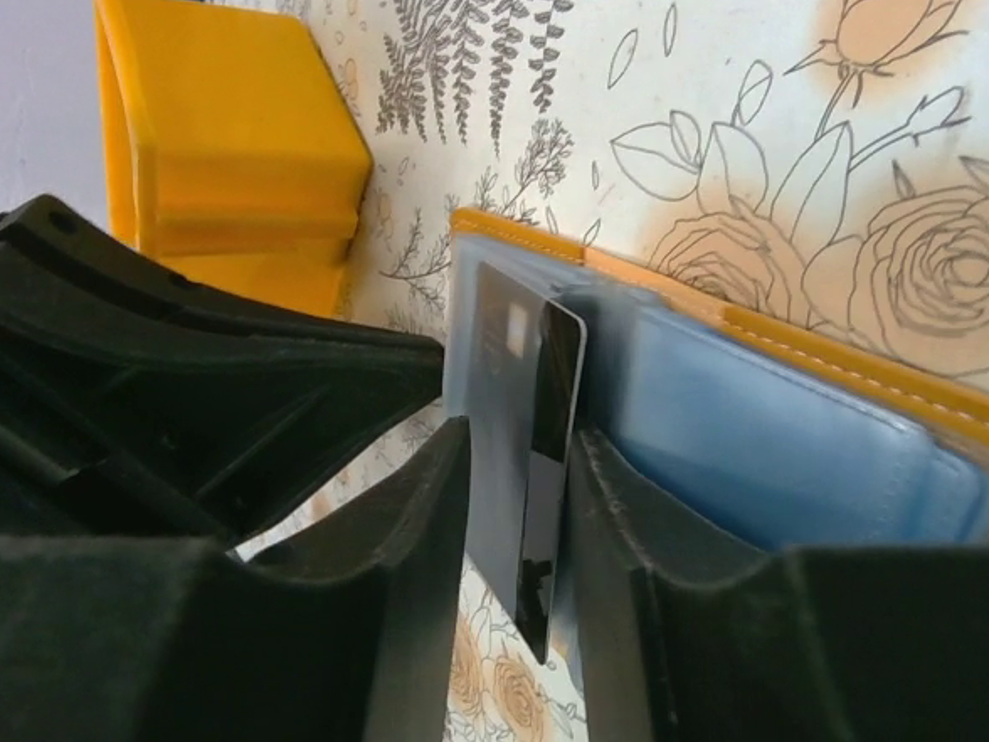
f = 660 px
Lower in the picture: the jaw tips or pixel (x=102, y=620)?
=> Pixel (x=102, y=620) is lower in the picture.
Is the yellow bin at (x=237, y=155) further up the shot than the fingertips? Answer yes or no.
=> Yes.
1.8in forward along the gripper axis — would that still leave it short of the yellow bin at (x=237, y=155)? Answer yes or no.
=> Yes.
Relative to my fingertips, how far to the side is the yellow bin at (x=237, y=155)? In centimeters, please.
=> The lateral shift required before the jaws line up with the yellow bin at (x=237, y=155) is 9.2cm to the left.
